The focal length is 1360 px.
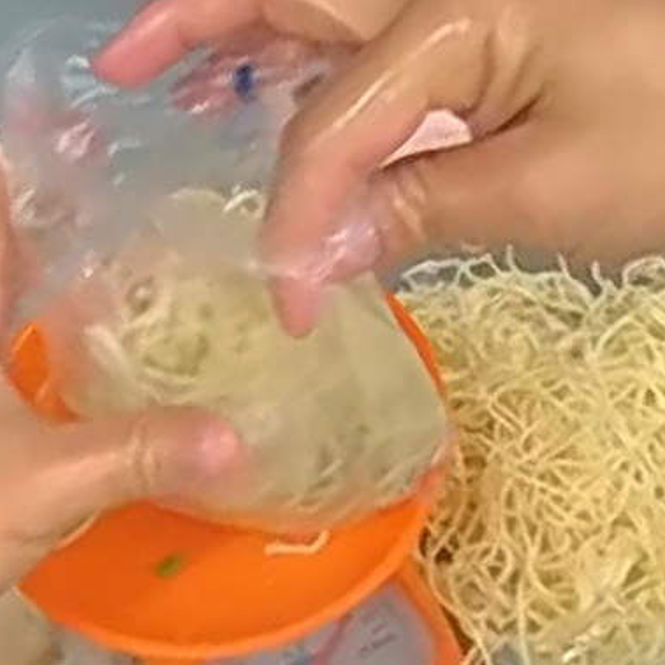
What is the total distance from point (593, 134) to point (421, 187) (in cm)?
4.2

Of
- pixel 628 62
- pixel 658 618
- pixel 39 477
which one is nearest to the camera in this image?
pixel 628 62

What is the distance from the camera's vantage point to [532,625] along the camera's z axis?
1.819ft

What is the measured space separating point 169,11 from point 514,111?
0.09 metres

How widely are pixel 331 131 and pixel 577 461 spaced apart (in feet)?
0.97

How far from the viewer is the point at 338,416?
0.39 m

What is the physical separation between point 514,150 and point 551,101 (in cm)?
1.4

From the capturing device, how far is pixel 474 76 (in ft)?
0.93

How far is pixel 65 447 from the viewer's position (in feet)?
1.09

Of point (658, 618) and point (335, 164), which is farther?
point (658, 618)

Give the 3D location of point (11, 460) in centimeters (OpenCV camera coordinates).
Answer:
(-7.8, 3.1, 33.4)

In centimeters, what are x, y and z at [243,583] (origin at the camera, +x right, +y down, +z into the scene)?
(-2.9, 8.0, 44.6)

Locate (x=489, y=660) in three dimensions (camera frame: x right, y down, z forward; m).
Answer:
(0.063, 0.131, 0.559)

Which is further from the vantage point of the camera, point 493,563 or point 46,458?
point 493,563

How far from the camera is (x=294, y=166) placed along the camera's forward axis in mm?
289

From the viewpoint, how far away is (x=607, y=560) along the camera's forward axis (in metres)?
0.55

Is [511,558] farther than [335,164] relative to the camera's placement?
Yes

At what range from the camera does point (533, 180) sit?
0.953 ft

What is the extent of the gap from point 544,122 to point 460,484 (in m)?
0.32

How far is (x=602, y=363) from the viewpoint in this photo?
23.01 inches

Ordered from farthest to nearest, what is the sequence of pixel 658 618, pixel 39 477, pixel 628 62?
pixel 658 618 > pixel 39 477 > pixel 628 62

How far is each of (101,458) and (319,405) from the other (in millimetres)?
76

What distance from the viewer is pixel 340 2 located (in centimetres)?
31.3
